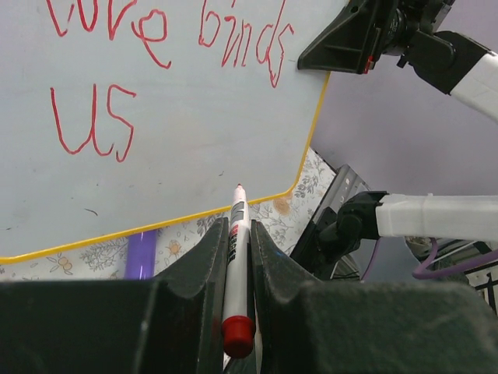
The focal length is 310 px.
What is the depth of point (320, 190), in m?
0.688
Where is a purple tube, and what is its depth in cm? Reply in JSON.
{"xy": [141, 259], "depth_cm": 35.9}
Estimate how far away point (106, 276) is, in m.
0.362
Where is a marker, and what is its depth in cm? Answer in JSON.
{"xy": [239, 326], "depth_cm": 8.7}
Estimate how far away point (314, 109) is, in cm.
37.0
